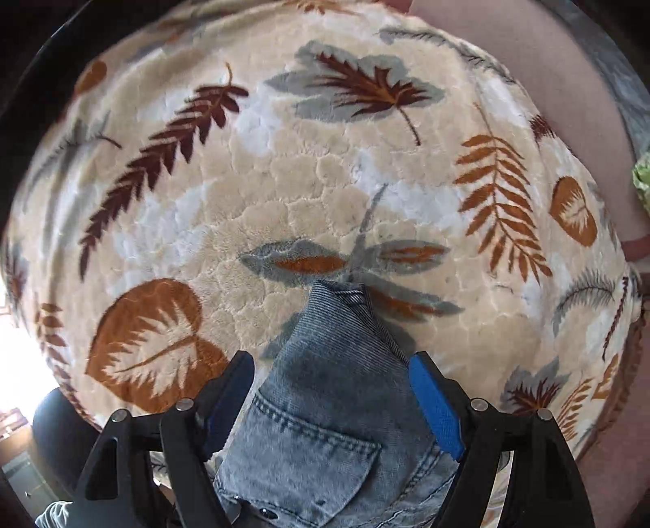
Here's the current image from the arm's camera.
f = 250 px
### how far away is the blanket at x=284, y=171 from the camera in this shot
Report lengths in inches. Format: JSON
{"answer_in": 6.2}

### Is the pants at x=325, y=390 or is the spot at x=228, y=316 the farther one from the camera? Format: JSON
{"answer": "spot at x=228, y=316"}

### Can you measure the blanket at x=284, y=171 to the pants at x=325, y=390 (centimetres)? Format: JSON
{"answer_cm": 14.3}

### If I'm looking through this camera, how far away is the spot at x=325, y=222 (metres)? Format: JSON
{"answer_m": 0.162}

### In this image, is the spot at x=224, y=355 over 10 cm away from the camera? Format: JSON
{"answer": true}

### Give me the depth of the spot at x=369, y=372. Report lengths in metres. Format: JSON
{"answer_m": 0.139}

